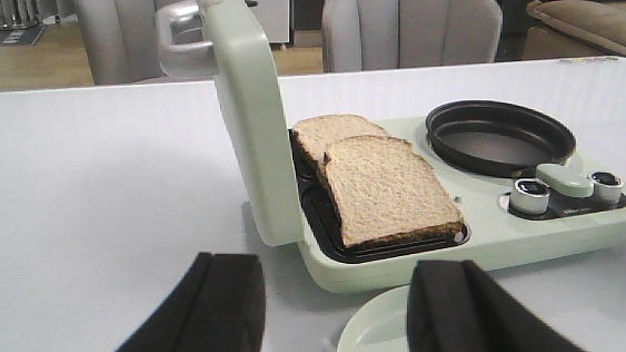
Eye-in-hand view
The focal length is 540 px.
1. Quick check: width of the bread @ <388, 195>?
10.4 cm
